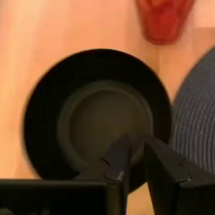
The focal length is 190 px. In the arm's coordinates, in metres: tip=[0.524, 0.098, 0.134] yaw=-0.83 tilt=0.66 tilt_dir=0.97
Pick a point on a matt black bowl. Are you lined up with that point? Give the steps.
Matt black bowl: at (96, 119)
Where the gripper would land if lowered vertically: (147, 156)
Error right in the image ≈ -0.061 m
Error up in the image ≈ 0.045 m
Image right, in the arm's axes = (cos(yaw), sin(yaw)) = (cos(-0.83), sin(-0.83)) = (0.675, -0.738)
Image up, in the arm's axes = (-sin(yaw), cos(yaw)) = (0.738, 0.675)
Move = error right × image right + error up × image up = -0.061 × (0.675, -0.738) + 0.045 × (0.738, 0.675) = (-0.008, 0.075) m
New position = tip + move = (0.524, 0.098) + (-0.008, 0.075) = (0.516, 0.173) m
Length of the move = √((-0.008)² + 0.075²) = 0.075 m
Lined up (within 0.02 m)? 0.075 ≥ 0.02, so no
